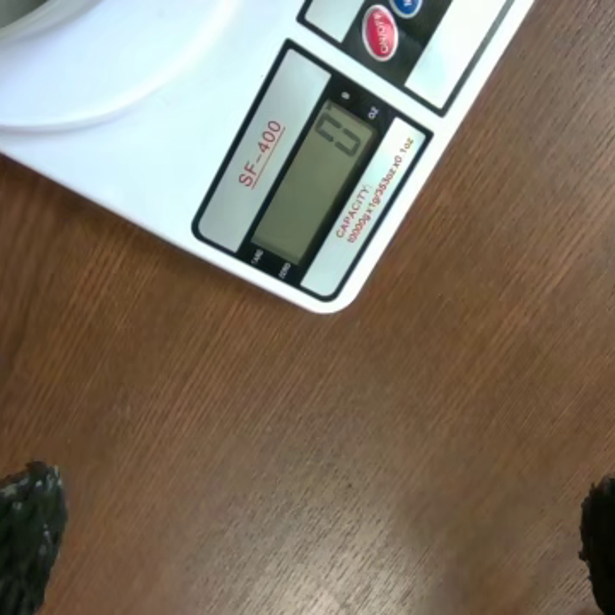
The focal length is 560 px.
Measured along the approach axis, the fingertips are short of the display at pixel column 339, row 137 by 4.5 inches.
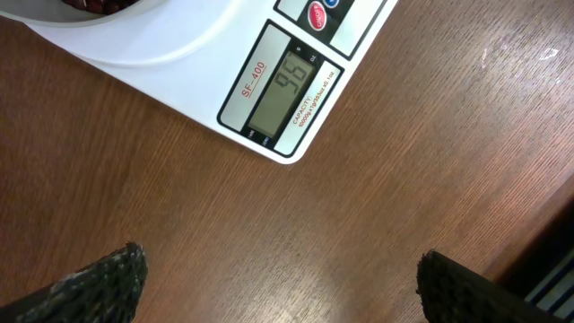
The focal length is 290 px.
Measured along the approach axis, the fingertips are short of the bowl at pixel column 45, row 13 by 2.2 inches.
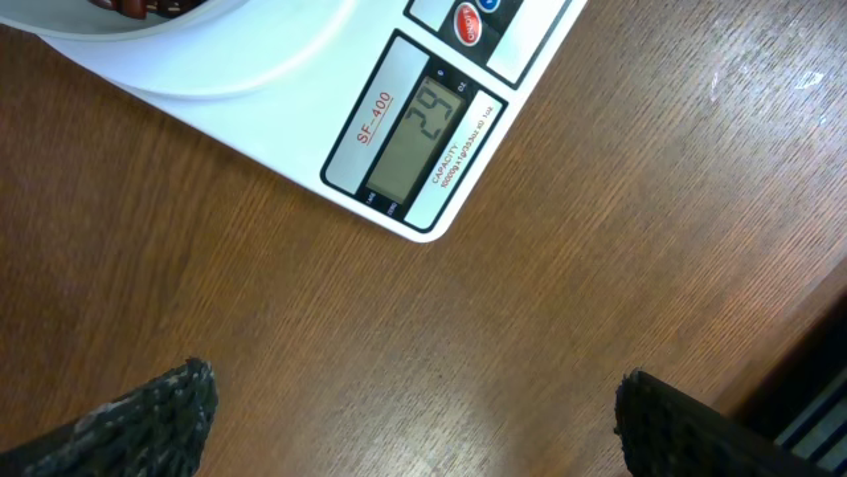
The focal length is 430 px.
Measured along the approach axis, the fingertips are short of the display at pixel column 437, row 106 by 4.5 inches.
